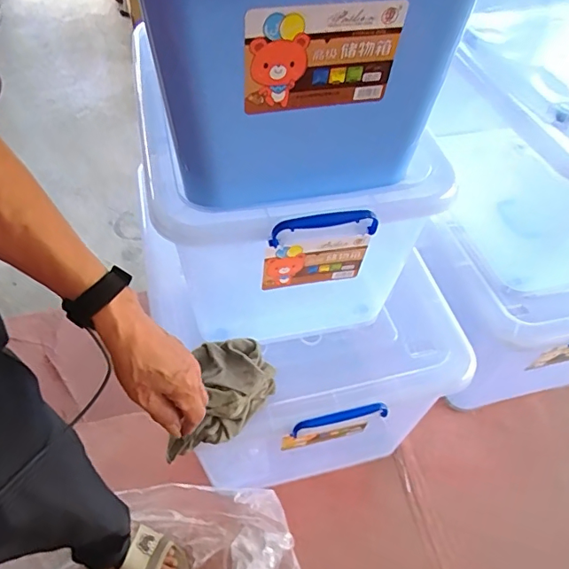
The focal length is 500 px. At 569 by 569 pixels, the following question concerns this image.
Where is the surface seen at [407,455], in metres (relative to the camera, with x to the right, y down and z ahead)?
(0.313, 0.435, 1.268)

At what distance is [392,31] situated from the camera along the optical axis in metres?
0.504

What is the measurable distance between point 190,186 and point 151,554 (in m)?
0.862

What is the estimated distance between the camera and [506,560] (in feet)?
3.741

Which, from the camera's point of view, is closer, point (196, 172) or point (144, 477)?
point (196, 172)

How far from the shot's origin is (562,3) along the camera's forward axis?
1127 mm

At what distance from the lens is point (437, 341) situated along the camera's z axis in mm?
964

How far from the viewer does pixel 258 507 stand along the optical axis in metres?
1.130

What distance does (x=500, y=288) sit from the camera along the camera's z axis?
1.115 m

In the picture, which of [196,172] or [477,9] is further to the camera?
[477,9]

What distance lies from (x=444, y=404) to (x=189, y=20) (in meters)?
1.224

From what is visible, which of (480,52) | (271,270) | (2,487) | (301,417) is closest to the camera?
(2,487)

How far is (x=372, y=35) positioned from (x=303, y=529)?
3.532 feet

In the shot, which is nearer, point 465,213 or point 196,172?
point 196,172

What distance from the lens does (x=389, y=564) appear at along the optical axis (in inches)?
45.57

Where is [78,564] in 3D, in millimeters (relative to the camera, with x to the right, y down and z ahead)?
(-452, 613, 1086)

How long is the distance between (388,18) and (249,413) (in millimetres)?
619

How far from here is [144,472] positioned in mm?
1186

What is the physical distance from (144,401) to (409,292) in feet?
2.202

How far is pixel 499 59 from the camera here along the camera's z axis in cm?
99.8

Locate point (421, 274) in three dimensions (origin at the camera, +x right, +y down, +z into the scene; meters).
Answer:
(0.289, -0.021, 1.047)

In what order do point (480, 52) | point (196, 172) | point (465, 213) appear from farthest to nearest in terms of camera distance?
point (465, 213) → point (480, 52) → point (196, 172)

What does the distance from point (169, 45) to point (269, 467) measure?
3.121 ft
